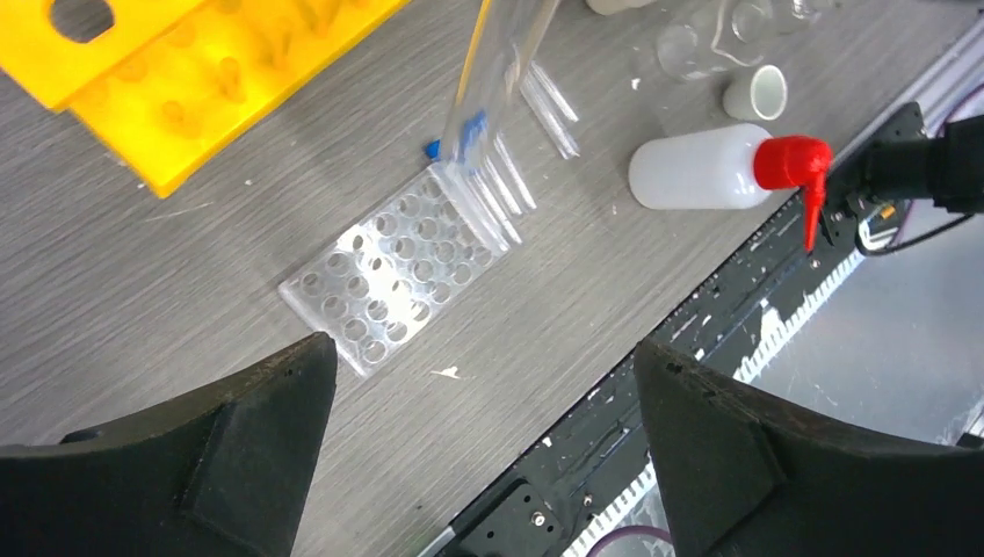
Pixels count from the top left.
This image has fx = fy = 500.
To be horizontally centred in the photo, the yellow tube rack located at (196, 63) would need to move right.
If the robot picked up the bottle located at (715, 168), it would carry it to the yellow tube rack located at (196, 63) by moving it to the left in the frame.
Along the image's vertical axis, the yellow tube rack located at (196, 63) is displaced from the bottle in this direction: up.
